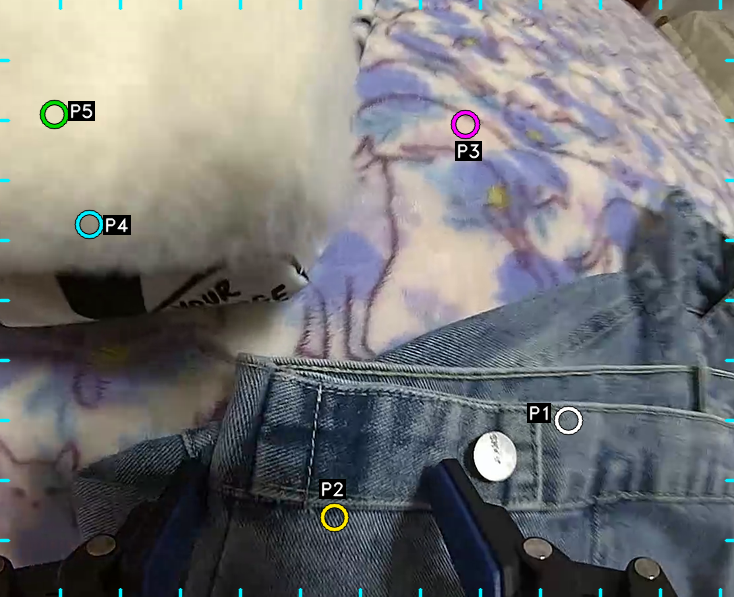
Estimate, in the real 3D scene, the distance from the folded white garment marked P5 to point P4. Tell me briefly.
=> roughly 2.5 cm
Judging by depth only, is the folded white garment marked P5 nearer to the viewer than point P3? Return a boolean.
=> true
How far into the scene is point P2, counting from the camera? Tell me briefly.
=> Around 10.5 cm.
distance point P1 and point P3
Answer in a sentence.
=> It's about 15.8 cm.
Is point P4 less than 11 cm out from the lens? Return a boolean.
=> true
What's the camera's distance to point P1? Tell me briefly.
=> Around 13.7 cm.
